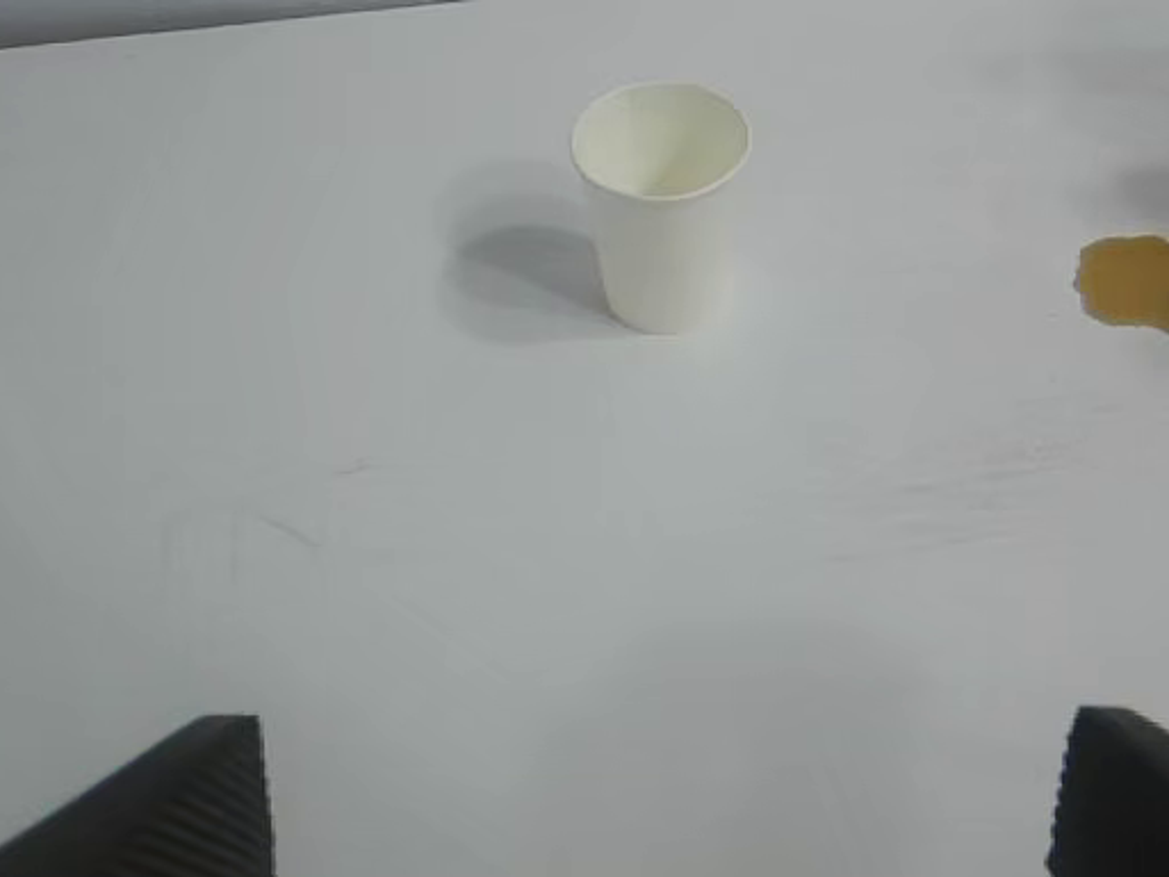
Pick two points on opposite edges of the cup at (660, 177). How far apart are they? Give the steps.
Actual span ≈ 10.0 cm
Endpoints: (660, 83), (660, 331)
Apparent span = 331 - 83 = 248 px
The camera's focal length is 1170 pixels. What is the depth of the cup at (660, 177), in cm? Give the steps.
Depth = focal length · actual span / apparent span = 1170 · 10.0 / 248 = 47.2 cm
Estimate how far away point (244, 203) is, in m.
0.564
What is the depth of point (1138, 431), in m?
0.471
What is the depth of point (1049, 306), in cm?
51.6
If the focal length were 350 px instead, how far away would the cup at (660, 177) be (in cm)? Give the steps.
Depth = focal length · actual span / apparent span = 350 · 10.0 / 248 = 14.1 cm
